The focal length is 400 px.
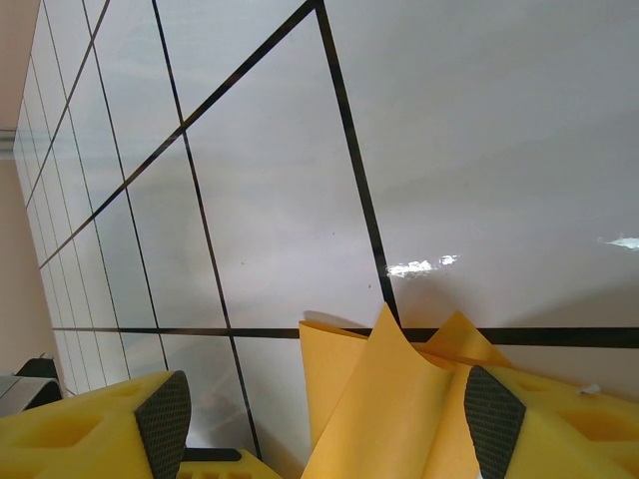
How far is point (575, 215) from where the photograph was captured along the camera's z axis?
2.96 inches

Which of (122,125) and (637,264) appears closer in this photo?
(637,264)

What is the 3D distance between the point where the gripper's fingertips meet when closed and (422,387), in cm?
2.5

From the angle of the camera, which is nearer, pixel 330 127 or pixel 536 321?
pixel 536 321

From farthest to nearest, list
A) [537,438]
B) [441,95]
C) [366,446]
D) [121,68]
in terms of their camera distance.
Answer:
1. [121,68]
2. [366,446]
3. [441,95]
4. [537,438]

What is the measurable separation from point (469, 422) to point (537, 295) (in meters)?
0.03

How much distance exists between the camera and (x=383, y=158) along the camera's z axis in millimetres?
105

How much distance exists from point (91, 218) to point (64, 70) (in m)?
0.12

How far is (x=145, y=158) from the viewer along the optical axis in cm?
22.8

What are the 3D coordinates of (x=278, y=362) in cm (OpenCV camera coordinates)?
(-1.7, 4.8, 16.0)

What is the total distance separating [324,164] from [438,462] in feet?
0.29

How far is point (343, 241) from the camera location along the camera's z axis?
12.2cm

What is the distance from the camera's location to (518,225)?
8.3cm

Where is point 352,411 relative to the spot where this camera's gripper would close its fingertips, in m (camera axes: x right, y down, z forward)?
(0.008, 0.016, 0.025)

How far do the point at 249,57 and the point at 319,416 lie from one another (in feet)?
0.43

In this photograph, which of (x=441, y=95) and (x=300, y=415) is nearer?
(x=441, y=95)

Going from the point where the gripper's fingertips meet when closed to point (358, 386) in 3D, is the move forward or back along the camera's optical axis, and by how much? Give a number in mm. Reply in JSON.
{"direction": "forward", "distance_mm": 22}

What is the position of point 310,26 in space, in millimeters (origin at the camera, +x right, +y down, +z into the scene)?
(-3, -65, 117)

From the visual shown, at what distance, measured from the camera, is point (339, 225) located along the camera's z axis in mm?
121

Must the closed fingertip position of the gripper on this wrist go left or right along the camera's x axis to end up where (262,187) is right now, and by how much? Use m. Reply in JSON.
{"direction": "left", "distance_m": 0.023}

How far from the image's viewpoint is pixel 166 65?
0.620 feet

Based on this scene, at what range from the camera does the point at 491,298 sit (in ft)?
0.30

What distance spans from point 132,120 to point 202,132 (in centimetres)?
8.8

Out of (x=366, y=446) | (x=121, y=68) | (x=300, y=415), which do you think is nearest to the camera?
(x=366, y=446)

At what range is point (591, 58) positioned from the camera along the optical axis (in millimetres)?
69

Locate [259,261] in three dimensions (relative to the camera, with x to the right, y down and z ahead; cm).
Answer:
(-2.4, 0.7, 15.8)
